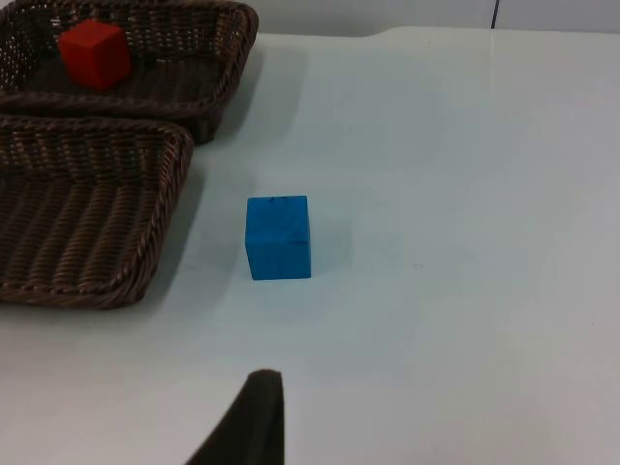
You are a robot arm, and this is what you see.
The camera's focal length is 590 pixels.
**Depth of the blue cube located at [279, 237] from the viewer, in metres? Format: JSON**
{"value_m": 0.452}

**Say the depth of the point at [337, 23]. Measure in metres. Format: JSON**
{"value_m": 0.734}

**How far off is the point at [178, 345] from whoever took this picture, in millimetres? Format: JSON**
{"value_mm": 451}

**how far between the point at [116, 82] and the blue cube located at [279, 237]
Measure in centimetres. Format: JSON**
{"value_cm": 31.5}

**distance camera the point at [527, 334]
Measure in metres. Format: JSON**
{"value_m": 0.441}

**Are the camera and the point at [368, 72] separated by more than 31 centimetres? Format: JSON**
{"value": true}

